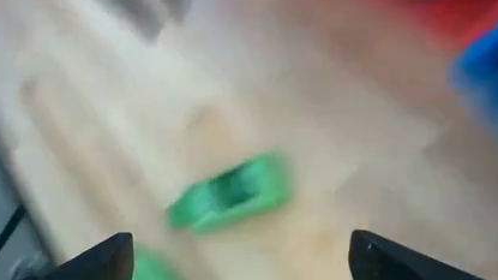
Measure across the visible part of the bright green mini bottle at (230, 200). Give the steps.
Physical size ≈ 3.3 cm
Edge pixels: (219, 176), (238, 218)
Apparent size = √((238 - 219)² + (218 - 176)²) = 46 px
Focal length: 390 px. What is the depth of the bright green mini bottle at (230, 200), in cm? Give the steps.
Distance = focal length · physical size / apparent size = 390 · 3.3 / 46 = 28.0 cm
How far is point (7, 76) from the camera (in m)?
0.488
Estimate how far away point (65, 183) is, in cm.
41.2
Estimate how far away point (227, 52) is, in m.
0.313
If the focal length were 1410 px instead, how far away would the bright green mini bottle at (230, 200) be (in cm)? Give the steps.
Distance = focal length · physical size / apparent size = 1410 · 3.3 / 46 = 101.2 cm
